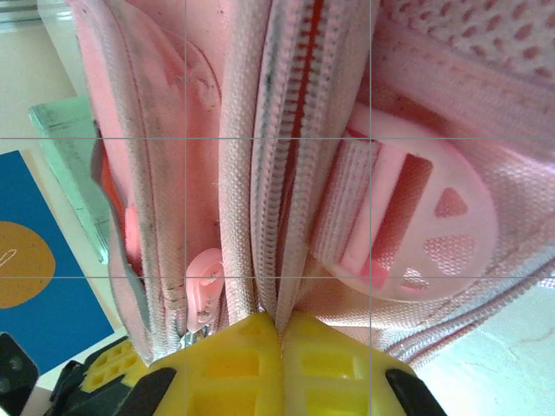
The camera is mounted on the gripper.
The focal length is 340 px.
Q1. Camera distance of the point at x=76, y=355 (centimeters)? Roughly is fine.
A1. 68 centimetres

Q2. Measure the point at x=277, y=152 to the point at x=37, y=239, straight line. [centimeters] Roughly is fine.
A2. 74 centimetres

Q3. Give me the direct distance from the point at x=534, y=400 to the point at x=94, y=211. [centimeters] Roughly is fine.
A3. 52 centimetres

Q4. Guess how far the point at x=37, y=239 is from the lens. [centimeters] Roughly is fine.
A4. 65 centimetres

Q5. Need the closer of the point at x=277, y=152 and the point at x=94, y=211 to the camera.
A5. The point at x=277, y=152

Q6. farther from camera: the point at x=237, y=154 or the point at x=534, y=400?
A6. The point at x=534, y=400

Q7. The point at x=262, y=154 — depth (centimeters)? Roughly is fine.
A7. 8 centimetres

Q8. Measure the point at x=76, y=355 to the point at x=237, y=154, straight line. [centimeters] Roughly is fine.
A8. 79 centimetres

